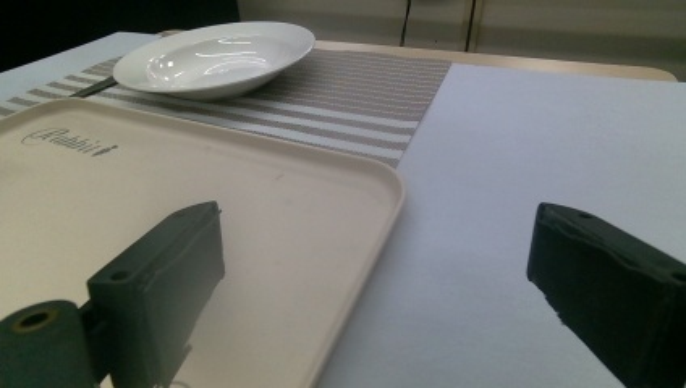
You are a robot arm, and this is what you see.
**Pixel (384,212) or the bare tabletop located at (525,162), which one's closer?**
pixel (384,212)

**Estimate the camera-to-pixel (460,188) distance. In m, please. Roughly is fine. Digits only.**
0.23

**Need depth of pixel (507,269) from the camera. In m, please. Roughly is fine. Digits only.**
0.18

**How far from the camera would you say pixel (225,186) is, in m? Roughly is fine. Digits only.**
0.24

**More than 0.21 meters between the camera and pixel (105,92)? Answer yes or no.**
Yes.

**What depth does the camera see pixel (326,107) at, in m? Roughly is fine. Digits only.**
0.33

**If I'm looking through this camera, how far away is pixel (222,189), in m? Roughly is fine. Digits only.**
0.24

